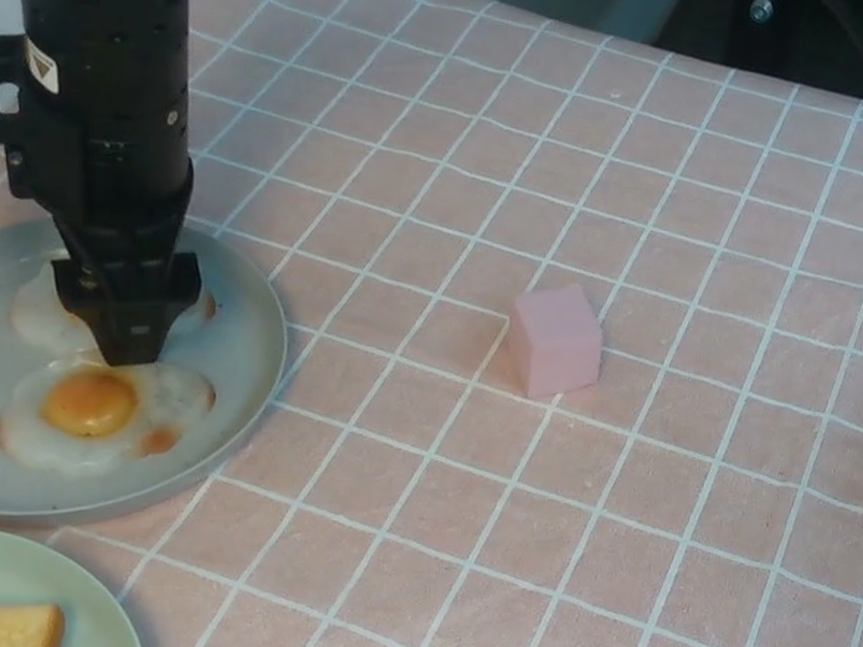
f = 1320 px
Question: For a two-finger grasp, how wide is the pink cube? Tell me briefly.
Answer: The pink cube: about 4.4 cm.

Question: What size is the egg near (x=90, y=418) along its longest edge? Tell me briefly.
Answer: I'd guess 8.5 cm.

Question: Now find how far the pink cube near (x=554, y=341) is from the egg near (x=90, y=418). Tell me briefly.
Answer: Around 21.4 cm, point to point.

